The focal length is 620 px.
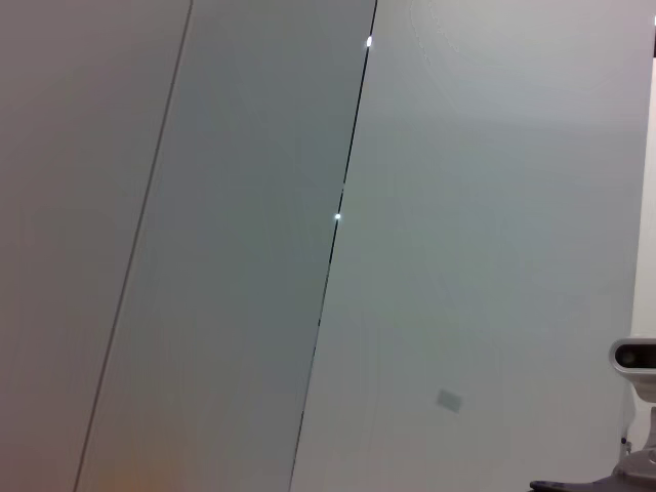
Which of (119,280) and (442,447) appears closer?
(119,280)

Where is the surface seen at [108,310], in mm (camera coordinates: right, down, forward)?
(-175, 50, 517)

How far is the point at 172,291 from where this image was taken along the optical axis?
58.9cm

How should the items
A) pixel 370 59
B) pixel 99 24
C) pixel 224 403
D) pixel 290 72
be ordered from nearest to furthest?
pixel 99 24
pixel 224 403
pixel 290 72
pixel 370 59

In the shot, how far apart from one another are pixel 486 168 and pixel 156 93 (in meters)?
0.479

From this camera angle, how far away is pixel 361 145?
3.059 ft

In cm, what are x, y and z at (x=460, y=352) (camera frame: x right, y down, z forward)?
(18.0, 13.3, 80.9)

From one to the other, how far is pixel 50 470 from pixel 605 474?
581 millimetres

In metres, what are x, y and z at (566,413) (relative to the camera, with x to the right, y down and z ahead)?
(0.290, 0.195, 0.747)

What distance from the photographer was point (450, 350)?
814mm

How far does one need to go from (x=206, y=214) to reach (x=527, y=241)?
42.4 centimetres

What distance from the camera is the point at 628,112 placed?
0.806 meters

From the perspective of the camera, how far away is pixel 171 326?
1.941ft

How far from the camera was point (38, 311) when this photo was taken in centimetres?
45.7

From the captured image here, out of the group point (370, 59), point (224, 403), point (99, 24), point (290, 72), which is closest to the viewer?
point (99, 24)

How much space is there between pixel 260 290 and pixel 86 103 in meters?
0.319

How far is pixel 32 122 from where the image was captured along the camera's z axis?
1.441ft

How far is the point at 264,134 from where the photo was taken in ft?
2.353

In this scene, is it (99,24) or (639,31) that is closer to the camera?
(99,24)

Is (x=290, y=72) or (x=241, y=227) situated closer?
(x=241, y=227)

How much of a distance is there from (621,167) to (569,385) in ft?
0.922

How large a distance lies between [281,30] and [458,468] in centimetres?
57.1

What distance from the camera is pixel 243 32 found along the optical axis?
665 millimetres
